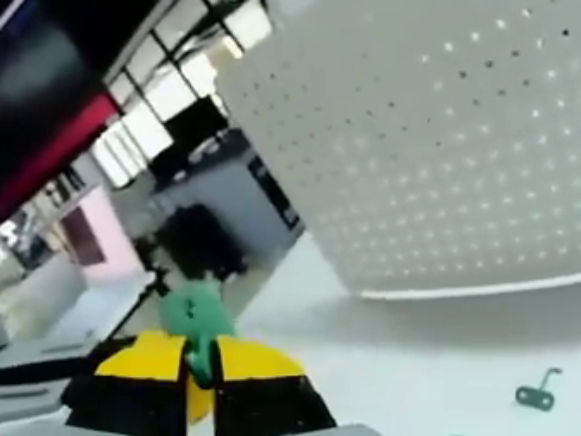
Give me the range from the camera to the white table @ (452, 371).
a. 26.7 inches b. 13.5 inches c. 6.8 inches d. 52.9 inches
b. 13.5 inches
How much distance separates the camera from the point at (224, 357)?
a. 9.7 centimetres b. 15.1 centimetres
a. 9.7 centimetres
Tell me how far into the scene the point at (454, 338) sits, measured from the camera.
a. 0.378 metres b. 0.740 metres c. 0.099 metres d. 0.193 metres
a. 0.378 metres
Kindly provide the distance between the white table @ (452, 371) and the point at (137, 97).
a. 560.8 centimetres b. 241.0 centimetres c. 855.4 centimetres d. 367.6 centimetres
a. 560.8 centimetres
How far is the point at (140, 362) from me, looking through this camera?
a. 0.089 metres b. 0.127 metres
a. 0.089 metres
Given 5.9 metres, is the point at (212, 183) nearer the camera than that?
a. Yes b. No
a. Yes
